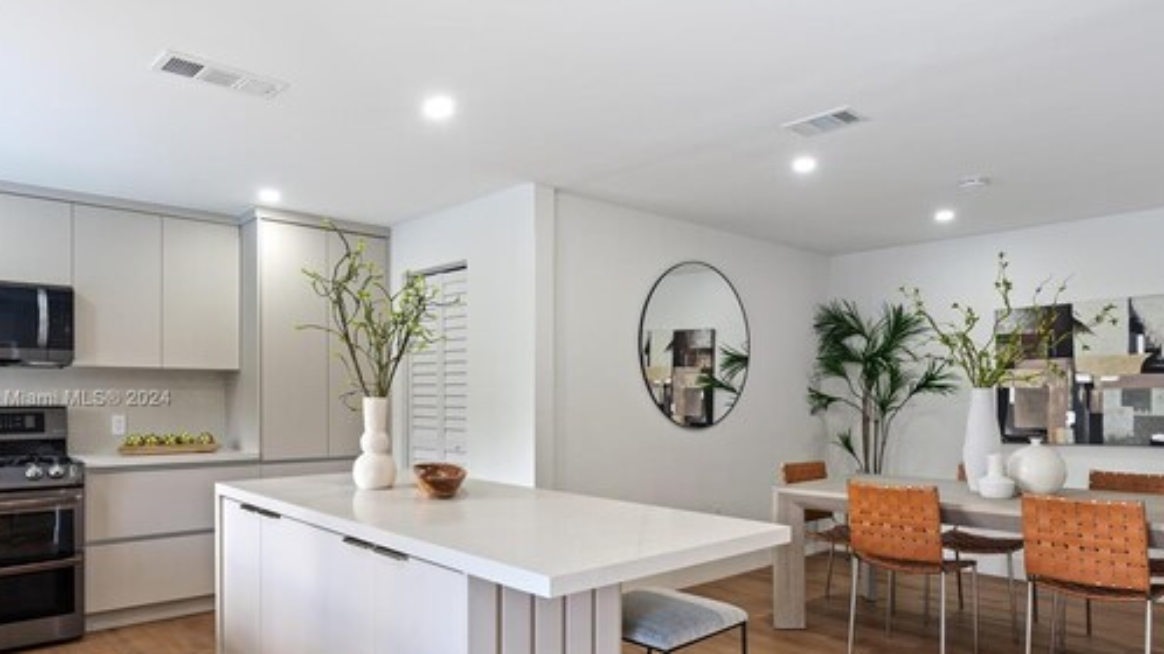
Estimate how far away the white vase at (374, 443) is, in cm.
296.1
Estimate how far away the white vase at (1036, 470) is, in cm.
368.9
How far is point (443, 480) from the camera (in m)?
2.689
